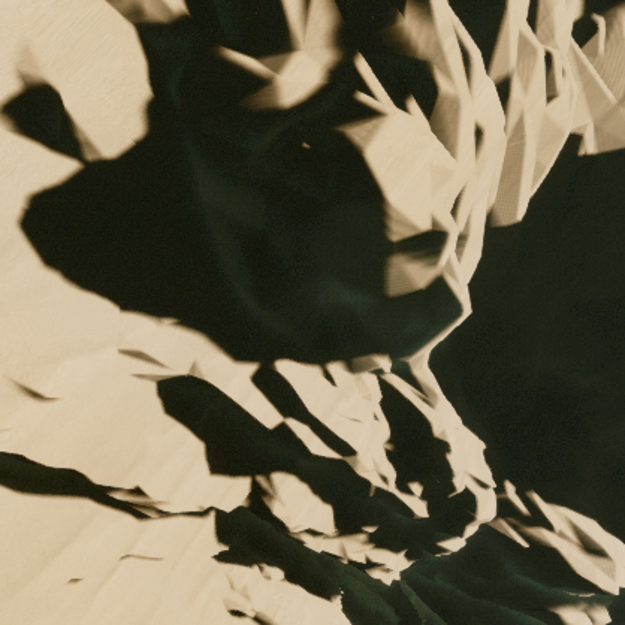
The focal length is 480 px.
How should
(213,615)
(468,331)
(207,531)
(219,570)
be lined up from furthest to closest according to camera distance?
(468,331) → (219,570) → (207,531) → (213,615)

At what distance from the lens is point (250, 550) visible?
614 inches

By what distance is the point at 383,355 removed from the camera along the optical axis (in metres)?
13.3

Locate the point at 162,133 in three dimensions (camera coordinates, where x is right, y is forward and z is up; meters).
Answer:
(-2.49, 8.98, 2.98)

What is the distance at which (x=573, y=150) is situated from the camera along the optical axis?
51.3ft

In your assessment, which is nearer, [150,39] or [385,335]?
[150,39]

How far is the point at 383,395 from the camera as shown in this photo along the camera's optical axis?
1522 centimetres

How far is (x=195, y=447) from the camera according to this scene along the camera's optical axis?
11702mm

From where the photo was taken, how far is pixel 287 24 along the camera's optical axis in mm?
8363

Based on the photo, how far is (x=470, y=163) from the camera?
1007cm

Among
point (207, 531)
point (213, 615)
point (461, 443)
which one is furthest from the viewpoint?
point (461, 443)

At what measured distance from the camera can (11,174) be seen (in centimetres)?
775

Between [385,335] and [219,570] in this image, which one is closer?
[385,335]

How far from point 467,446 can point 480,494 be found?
208 centimetres

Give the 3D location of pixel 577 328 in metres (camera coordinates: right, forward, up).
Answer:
(11.33, 19.23, -0.69)

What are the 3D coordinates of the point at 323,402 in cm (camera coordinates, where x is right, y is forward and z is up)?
(35, 1233, -241)

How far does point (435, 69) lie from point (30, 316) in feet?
25.5

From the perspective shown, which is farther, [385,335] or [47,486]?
[385,335]

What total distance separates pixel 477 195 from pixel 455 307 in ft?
8.85

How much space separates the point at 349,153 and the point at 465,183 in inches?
158

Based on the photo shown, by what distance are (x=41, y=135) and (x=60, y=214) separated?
45.0 inches

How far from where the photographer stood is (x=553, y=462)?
19336 millimetres

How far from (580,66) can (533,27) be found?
2837mm
